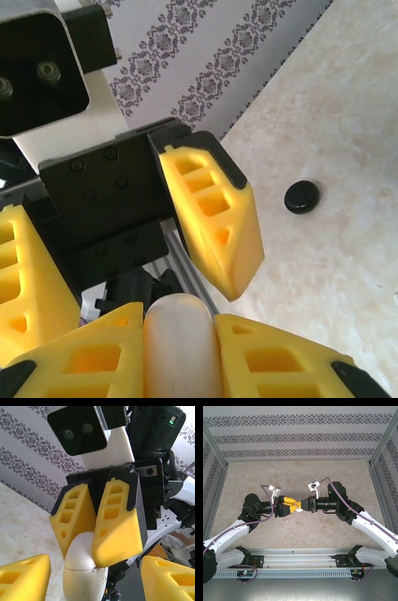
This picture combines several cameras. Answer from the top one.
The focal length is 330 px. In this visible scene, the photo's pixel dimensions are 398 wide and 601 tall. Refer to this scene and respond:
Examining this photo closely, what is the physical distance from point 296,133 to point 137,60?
33.5 cm

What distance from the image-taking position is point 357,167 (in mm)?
433

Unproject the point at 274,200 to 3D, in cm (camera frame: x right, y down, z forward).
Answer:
(11.6, 0.2, 50.8)

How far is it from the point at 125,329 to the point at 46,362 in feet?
0.06

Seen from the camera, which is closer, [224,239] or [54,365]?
[54,365]

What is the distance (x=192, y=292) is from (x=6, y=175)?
38.1 centimetres

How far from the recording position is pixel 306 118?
546 mm

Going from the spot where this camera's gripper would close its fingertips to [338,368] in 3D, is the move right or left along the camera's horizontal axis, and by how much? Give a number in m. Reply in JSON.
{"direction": "right", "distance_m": 0.029}

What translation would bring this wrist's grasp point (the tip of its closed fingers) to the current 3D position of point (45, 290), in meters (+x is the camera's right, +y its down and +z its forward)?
(-0.051, -0.004, 0.019)

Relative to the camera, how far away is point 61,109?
13.0cm

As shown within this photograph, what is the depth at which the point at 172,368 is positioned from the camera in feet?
0.20

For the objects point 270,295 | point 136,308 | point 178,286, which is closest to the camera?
point 136,308

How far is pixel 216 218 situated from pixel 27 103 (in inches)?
3.33

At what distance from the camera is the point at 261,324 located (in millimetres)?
79

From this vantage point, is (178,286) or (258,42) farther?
(258,42)

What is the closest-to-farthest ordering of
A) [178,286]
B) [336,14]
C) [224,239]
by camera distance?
[224,239], [178,286], [336,14]

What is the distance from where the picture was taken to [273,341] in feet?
0.23

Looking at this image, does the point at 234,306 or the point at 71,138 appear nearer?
the point at 71,138

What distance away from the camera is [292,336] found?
0.239ft

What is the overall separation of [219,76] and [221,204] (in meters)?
0.65

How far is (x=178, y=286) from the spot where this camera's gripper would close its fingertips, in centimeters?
48.8

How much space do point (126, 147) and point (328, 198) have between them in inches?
13.97

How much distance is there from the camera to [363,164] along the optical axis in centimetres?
42.8

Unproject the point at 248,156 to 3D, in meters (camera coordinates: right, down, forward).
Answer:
(0.091, -0.079, 0.610)

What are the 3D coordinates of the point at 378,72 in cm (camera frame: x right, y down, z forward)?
(26.0, -18.4, 48.4)

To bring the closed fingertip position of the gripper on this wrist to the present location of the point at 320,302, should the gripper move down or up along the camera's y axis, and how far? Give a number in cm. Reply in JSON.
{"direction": "down", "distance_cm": 8.3}

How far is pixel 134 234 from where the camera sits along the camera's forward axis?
167 mm
